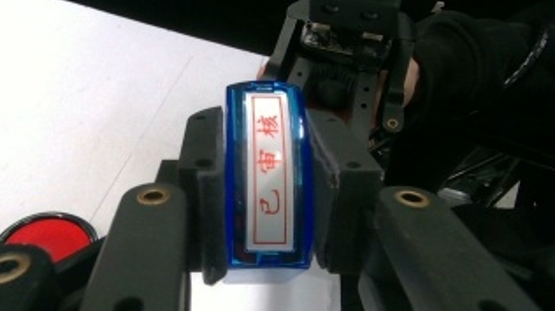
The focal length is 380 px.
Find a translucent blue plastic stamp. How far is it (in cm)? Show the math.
Pixel: (267, 141)
Edge pixels: (268, 81), (268, 280)
Span in the image = 280 - 81 = 199 px
True span ≈ 5.7 cm
Depth = focal length × true span / span in the image = 380 × 5.7 / 199 = 10.9 cm
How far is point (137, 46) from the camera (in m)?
0.499
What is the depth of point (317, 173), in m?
0.097
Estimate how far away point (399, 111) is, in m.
0.193
